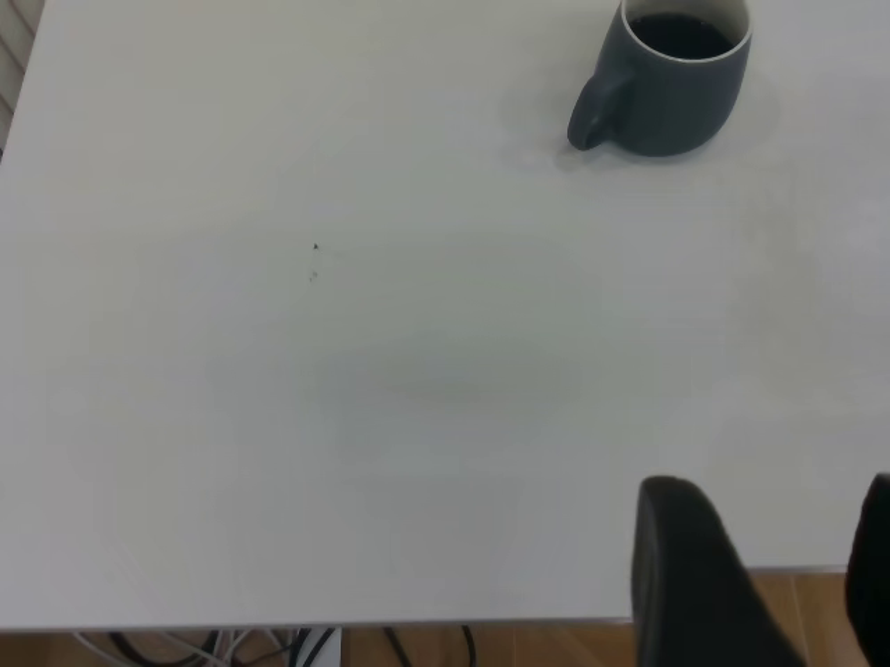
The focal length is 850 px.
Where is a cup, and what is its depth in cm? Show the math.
Pixel: (670, 91)
Edge pixels: (590, 78), (743, 78)
Size in pixels = 743 − 590 = 153 px
Real size ≈ 9.3 cm
Depth = focal length × real size ÷ size in pixels = 850 × 9.3 ÷ 153 = 51.7 cm
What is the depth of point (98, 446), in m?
0.500
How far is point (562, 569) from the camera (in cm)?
46.5
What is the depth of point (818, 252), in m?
0.548
